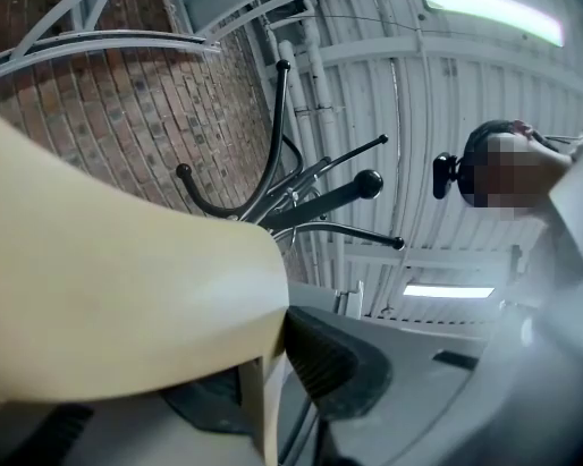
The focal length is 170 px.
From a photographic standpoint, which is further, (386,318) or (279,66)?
(386,318)

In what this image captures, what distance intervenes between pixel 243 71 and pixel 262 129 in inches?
16.41

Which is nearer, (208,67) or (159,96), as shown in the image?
(159,96)

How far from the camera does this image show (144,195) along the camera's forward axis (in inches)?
17.28

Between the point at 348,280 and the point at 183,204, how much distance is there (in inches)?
103.54

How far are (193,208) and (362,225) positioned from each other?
183.6 cm

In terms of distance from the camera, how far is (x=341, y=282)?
209.1 centimetres

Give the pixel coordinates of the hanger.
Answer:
(73, 303)

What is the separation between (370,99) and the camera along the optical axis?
1161mm

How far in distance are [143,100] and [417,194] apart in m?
2.111

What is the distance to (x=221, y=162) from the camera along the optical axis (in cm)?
75.7

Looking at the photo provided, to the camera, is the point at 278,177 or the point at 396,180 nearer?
the point at 278,177

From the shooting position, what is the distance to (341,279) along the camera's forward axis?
80.65 inches

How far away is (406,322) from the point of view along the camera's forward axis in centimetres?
291.7

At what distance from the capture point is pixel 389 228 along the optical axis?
6.192 ft

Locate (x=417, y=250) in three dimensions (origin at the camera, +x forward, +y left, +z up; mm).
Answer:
(1857, -1518, -219)

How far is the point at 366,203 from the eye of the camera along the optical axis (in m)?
1.791

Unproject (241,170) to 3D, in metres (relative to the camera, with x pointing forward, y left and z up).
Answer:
(0.904, 0.283, 0.357)
